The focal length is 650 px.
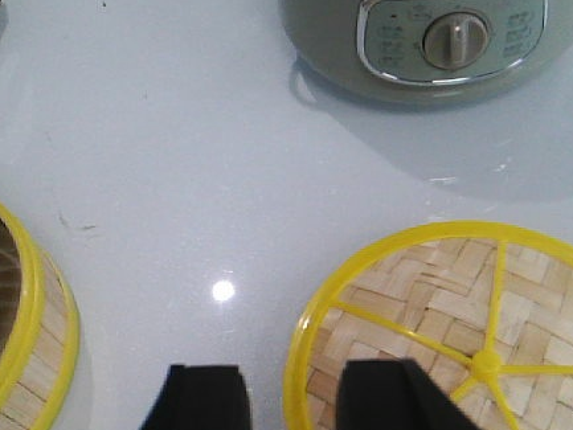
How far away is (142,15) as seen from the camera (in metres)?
0.622

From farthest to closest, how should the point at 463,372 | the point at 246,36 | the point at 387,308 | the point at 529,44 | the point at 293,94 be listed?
the point at 246,36
the point at 293,94
the point at 529,44
the point at 387,308
the point at 463,372

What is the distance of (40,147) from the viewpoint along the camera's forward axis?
1.766ft

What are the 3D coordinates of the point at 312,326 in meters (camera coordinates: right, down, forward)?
(0.016, 0.067, 0.392)

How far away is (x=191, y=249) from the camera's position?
0.461 meters

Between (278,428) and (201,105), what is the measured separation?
278mm

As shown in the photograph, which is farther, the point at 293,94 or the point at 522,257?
the point at 293,94

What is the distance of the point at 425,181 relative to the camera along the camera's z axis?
1.539 feet

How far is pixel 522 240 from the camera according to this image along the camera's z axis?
407 millimetres

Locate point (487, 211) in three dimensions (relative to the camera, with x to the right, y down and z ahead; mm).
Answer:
(137, -3, 448)

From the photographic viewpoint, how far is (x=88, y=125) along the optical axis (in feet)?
1.794

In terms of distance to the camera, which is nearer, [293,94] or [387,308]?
[387,308]

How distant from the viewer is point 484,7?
0.406 meters

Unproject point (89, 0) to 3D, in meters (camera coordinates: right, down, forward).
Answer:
(-0.192, -0.209, 0.645)

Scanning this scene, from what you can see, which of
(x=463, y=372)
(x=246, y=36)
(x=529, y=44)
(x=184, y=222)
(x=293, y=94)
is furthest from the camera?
(x=246, y=36)

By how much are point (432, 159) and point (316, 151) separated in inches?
3.37

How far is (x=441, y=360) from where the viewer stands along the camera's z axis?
351 mm

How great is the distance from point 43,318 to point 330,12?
0.888ft

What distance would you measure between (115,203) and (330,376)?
8.80 inches

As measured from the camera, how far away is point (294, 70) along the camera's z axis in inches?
21.75

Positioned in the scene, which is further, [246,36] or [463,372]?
[246,36]

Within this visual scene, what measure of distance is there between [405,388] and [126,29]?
577 mm

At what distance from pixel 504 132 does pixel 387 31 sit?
127 mm
